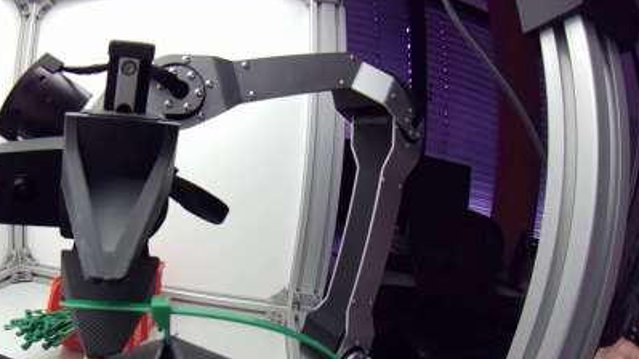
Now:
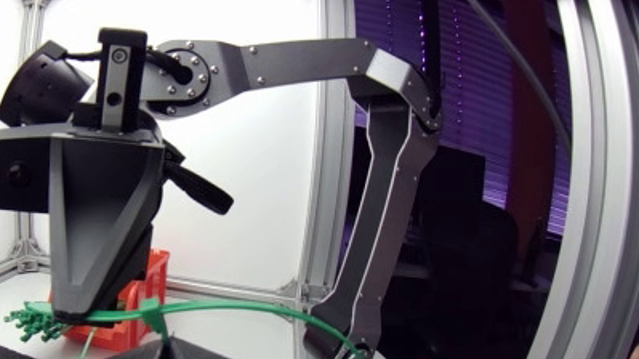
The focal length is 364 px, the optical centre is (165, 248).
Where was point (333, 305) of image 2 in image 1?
[327, 310]
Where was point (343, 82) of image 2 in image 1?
[329, 95]
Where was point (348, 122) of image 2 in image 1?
[338, 140]
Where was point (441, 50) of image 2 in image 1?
[427, 62]
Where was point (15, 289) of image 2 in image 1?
[10, 298]
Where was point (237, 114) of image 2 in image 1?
[228, 130]
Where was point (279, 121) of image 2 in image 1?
[271, 134]
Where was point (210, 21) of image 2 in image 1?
[205, 36]
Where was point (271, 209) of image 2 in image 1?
[262, 220]
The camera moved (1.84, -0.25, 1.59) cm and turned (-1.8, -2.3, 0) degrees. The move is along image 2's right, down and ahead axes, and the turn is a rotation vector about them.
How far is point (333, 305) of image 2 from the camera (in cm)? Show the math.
In image 1: (327, 310)
Lens distortion: too large to triangulate
Depth by eye ≈ 37.2 cm
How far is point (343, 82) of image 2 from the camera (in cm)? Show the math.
In image 1: (329, 95)
Lens distortion: too large to triangulate
Depth by eye ≈ 60.0 cm
